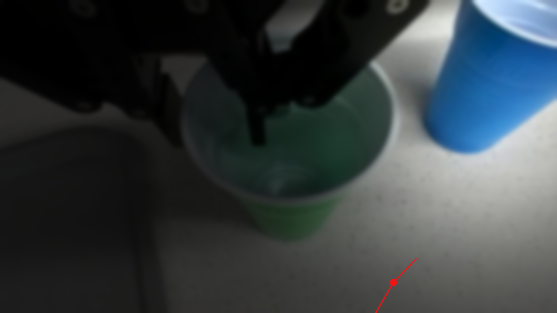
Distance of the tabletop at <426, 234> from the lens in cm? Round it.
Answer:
approximately 22 cm
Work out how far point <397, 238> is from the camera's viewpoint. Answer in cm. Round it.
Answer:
approximately 22 cm
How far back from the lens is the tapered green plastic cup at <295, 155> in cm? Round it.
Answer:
approximately 23 cm
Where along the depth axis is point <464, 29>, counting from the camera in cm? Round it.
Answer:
approximately 18 cm
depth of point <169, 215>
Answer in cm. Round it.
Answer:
approximately 24 cm
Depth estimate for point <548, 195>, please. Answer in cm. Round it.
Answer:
approximately 23 cm
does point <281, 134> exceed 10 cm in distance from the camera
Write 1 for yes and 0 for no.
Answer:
1
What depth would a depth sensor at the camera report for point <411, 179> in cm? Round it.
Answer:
approximately 24 cm
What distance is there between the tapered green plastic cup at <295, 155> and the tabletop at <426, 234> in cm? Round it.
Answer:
approximately 11 cm
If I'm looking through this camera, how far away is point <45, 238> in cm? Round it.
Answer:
approximately 23 cm
